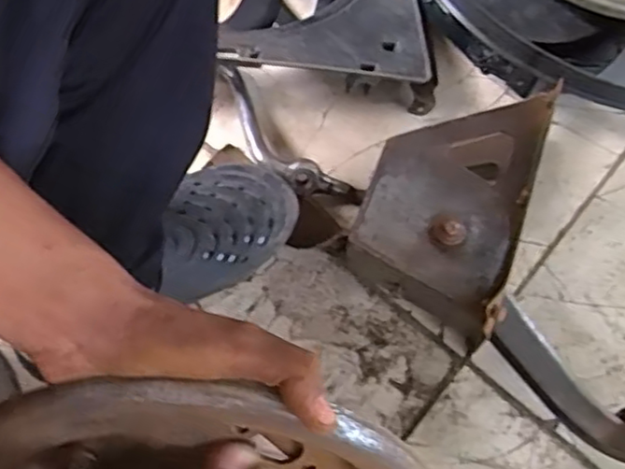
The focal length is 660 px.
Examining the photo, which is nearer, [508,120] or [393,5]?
[508,120]

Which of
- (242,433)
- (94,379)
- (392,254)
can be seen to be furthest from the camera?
(392,254)

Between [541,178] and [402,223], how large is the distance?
0.580 feet

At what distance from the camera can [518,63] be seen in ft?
1.990

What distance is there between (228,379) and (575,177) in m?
0.470

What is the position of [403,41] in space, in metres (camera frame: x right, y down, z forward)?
(0.090, -0.193, 0.659)

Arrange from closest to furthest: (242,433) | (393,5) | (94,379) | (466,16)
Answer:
(94,379)
(242,433)
(466,16)
(393,5)

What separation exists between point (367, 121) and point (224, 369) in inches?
16.50

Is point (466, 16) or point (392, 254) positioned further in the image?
point (466, 16)

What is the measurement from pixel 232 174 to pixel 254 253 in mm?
79

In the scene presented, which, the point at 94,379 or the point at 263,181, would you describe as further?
the point at 263,181

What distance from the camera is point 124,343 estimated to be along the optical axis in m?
0.301

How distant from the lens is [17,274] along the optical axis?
298 millimetres

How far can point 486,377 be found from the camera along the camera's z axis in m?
0.581

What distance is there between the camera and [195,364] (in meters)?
0.303

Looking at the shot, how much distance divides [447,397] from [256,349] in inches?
12.44

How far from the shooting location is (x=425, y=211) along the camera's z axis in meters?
0.566

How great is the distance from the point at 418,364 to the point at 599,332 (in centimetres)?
16.7

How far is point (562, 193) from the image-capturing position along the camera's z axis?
2.116ft

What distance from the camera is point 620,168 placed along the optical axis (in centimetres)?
65.5

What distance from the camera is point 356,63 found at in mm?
637

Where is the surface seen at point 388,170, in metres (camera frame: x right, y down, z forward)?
(0.067, -0.056, 0.582)

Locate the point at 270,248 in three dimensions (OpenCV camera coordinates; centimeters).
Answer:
(-3.8, 1.3, 59.0)
